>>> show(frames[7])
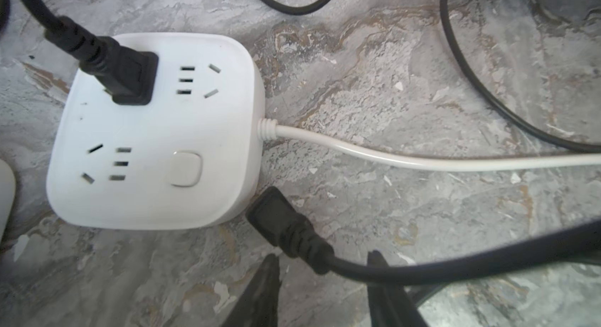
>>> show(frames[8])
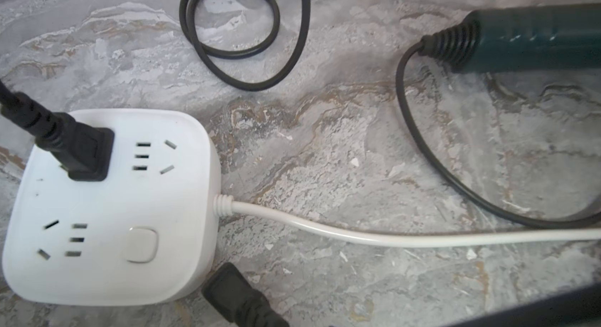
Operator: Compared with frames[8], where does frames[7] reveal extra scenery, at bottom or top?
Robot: bottom
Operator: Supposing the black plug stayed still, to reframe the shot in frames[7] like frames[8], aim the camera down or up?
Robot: up
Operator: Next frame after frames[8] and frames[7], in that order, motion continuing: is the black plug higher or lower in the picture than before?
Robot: higher
